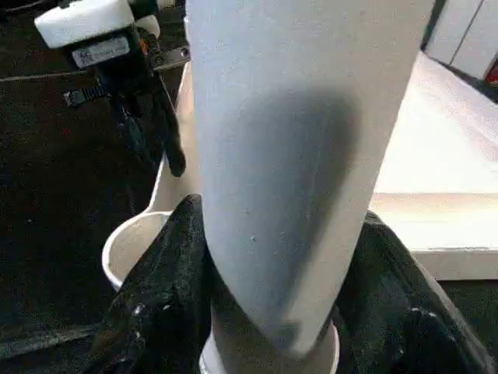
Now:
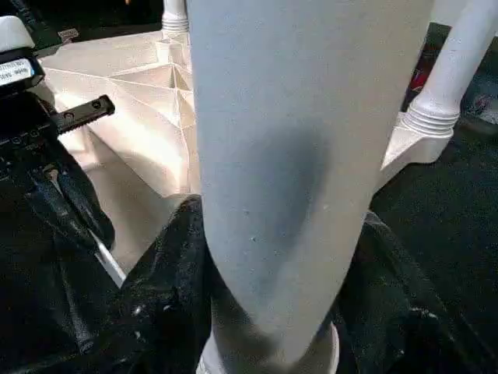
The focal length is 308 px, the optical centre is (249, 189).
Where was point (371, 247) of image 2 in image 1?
on the gripper
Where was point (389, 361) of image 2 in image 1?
on the gripper
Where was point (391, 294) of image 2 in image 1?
on the gripper
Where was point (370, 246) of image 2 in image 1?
on the gripper
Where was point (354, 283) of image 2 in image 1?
on the gripper
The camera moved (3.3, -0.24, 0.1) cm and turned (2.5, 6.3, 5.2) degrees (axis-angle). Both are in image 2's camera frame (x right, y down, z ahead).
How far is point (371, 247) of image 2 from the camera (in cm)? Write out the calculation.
Same point in image 1: it moves with the camera, so can't triangulate
Depth by eye ≈ 7.2 cm
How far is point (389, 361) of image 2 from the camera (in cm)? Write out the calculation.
Same point in image 1: it moves with the camera, so can't triangulate
Depth by eye ≈ 6.1 cm
